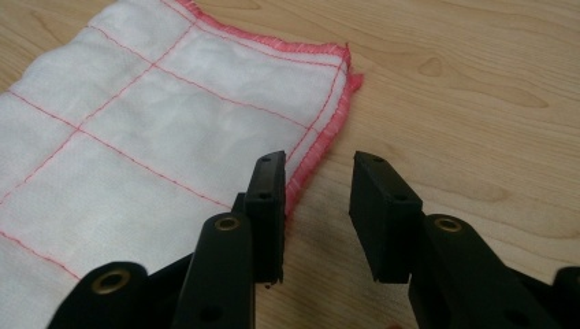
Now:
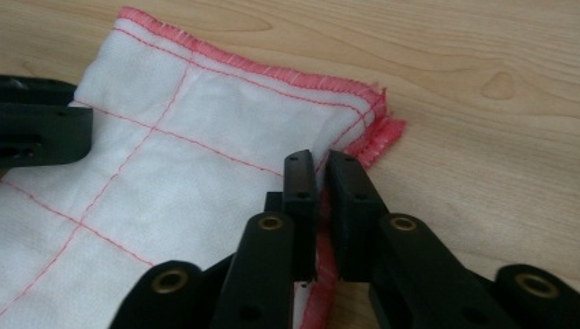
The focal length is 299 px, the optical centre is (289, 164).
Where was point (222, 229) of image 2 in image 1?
[208, 147]
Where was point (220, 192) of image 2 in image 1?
[209, 120]
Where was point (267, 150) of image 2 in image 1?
[250, 94]
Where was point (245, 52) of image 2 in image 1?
[236, 24]
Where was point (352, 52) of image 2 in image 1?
[323, 33]
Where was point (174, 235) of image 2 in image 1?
[167, 149]
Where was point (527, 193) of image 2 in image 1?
[444, 141]
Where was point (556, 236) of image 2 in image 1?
[460, 170]
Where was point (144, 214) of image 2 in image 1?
[142, 132]
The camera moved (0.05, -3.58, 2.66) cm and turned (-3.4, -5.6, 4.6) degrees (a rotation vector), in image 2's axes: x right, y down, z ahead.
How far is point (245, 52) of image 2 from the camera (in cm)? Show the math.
Match in image 1: (236, 24)
Lens distortion: small
Corrected for the turn = (236, 24) rotated by (3.4, 5.6, -4.6) degrees = (253, 8)
Parallax in y = 8 − 52 = -44 px
Pixels from centre = 8 − 164 = -156 px
Depth = (focal length × move down − pixels from centre × move ahead) / parallax = (299 × (-3.58) − (-156) × 2.66) / (-44) = (-1070.42 − (-414.96)) / (-44) = -655.46 / (-44) = 14.9 cm
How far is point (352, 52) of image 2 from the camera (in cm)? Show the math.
Match in image 1: (323, 33)
Lens distortion: small
Corrected for the turn = (323, 33) rotated by (3.4, 5.6, -4.6) degrees = (343, 6)
Parallax in y = 6 − 52 = -46 px
Pixels from centre = 6 − 164 = -158 px
Depth = (focal length × move down − pixels from centre × move ahead) / parallax = (299 × (-3.58) − (-158) × 2.66) / (-46) = (-1070.42 − (-420.28)) / (-46) = -650.14 / (-46) = 14.1 cm
